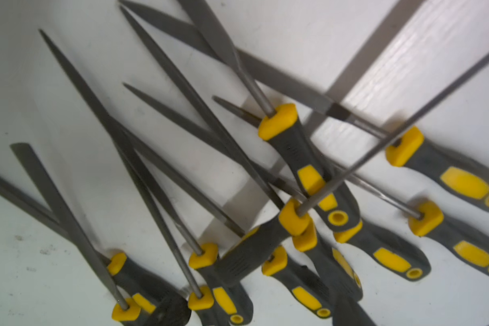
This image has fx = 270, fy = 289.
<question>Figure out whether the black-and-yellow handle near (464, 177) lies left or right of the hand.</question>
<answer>right</answer>
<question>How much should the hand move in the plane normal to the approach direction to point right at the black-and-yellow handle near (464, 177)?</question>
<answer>85 mm right, 30 mm up</answer>
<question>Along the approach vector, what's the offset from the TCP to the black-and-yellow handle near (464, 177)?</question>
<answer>35 mm</answer>
